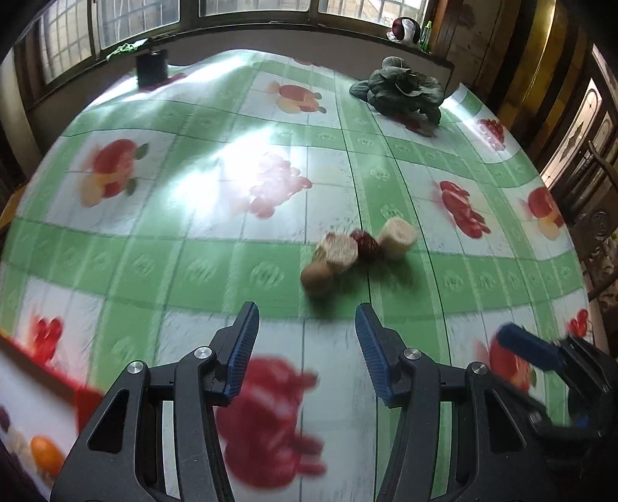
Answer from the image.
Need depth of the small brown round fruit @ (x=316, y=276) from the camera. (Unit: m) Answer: 0.144
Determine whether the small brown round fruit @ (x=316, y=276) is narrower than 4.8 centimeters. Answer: Yep
